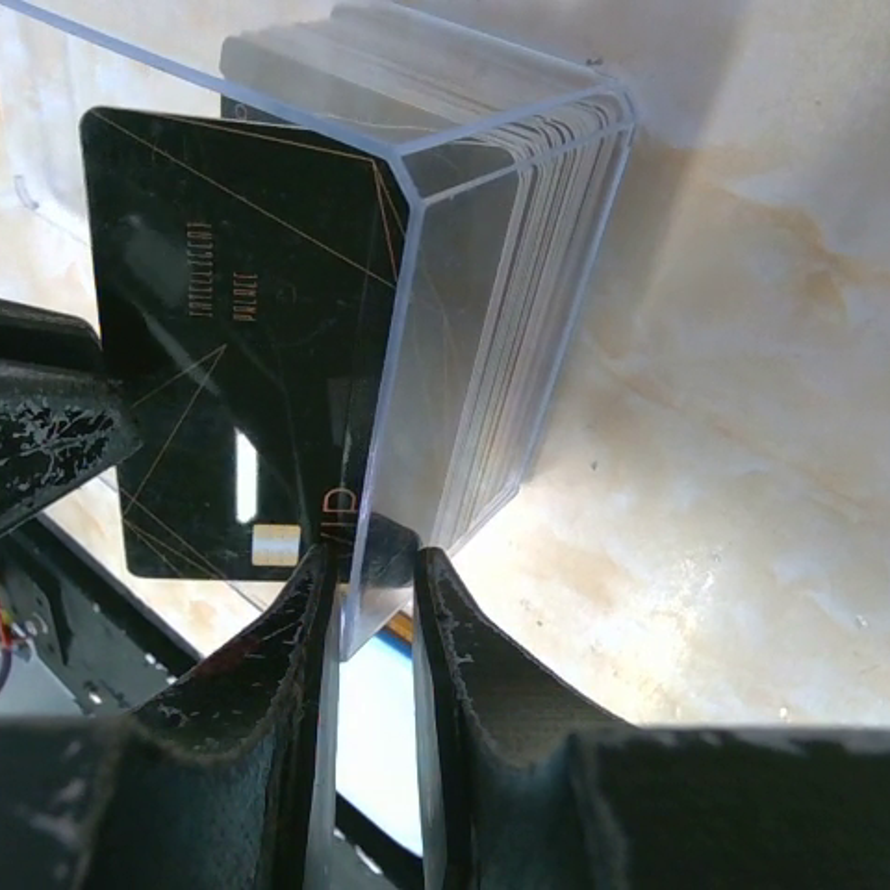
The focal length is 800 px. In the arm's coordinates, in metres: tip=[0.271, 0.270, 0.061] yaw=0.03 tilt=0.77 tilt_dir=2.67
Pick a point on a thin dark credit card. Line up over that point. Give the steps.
Thin dark credit card: at (247, 214)
Going straight down, the gripper lands at: (471, 497)
Offset right in the image ≈ -0.006 m
Offset up in the image ≈ 0.066 m
Image right, in the arm's axes = (cos(yaw), sin(yaw)) = (cos(0.03), sin(0.03)) = (1.000, 0.030)
Image up, in the arm's axes = (-sin(yaw), cos(yaw)) = (-0.030, 1.000)
Move = offset right × image right + offset up × image up = -0.006 × (1.000, 0.030) + 0.066 × (-0.030, 1.000) = (-0.008, 0.066) m
Target = tip + move = (0.271, 0.270) + (-0.008, 0.066) = (0.263, 0.336) m
Length of the move = √((-0.008)² + 0.066²) = 0.066 m
Lined up already (within 0.02 m)? 0.066 ≥ 0.02, so no
